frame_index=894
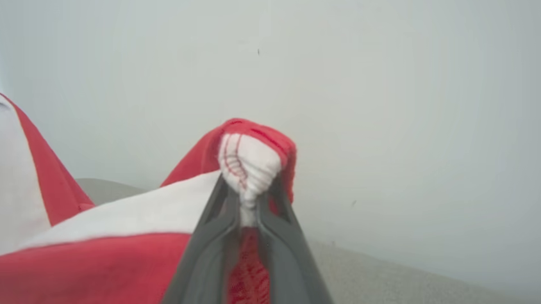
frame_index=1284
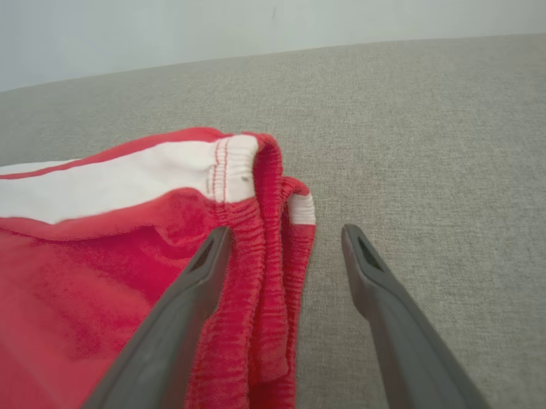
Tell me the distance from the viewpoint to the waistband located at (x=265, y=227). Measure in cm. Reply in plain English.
From the look of it, the waistband located at (x=265, y=227) is 11.5 cm from the camera.

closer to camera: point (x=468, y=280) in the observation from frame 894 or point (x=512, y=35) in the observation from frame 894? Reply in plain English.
Comparing point (x=468, y=280) in the observation from frame 894 with point (x=512, y=35) in the observation from frame 894, the nearer to the camera is point (x=512, y=35) in the observation from frame 894.

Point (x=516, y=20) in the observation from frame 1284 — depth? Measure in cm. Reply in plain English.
The distance between the lens and point (x=516, y=20) in the observation from frame 1284 is 36.6 cm.

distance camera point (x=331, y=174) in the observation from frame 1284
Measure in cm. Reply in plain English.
Point (x=331, y=174) in the observation from frame 1284 is at a depth of 16.5 cm.

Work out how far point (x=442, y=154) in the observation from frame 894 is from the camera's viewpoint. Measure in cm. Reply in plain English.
From where the picture was taken, point (x=442, y=154) in the observation from frame 894 is about 46.2 cm away.

